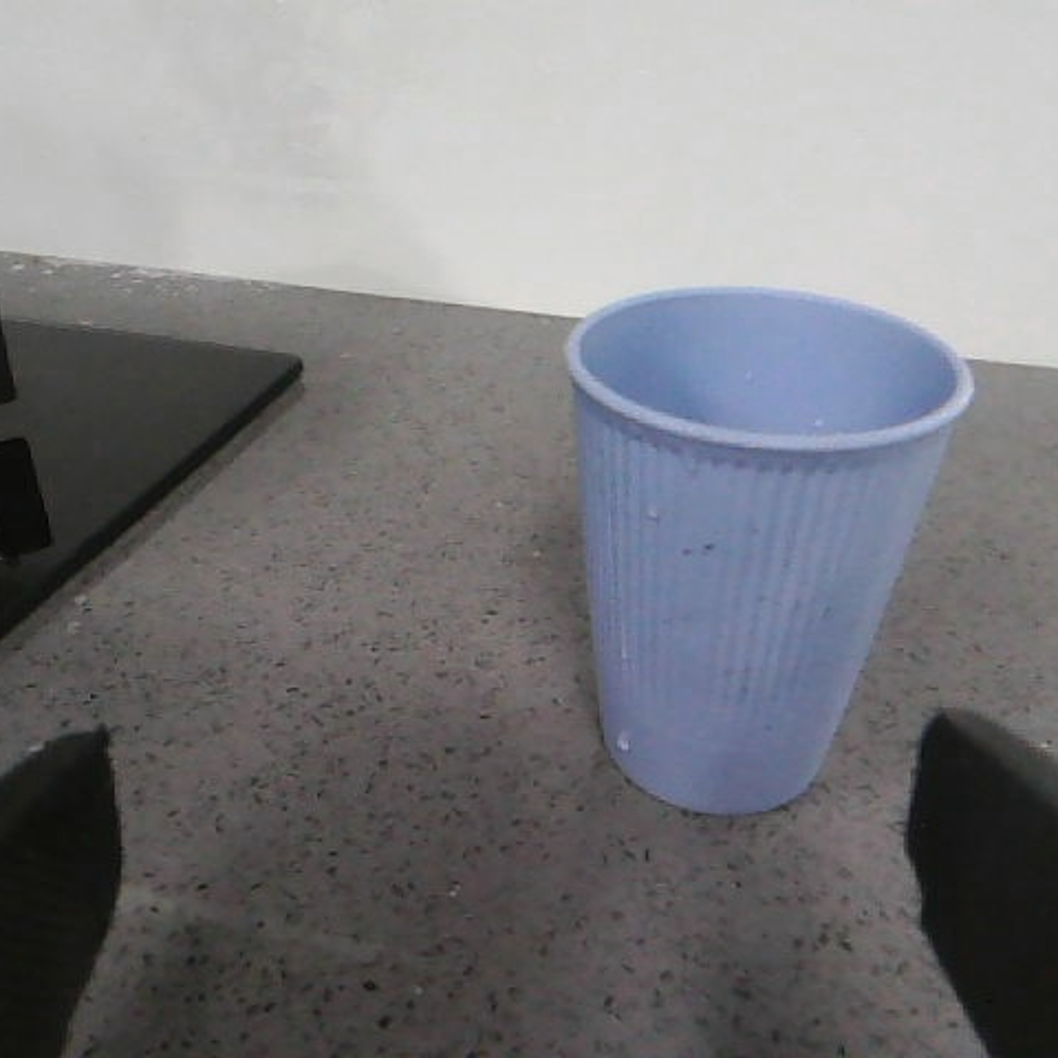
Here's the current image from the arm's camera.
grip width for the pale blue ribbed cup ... 67 mm
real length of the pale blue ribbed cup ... 118 mm
